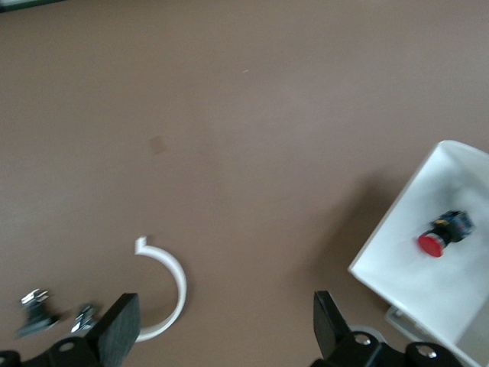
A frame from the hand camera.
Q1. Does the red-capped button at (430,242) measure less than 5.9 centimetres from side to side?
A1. yes

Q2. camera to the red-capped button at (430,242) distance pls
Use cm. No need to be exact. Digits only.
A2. 47

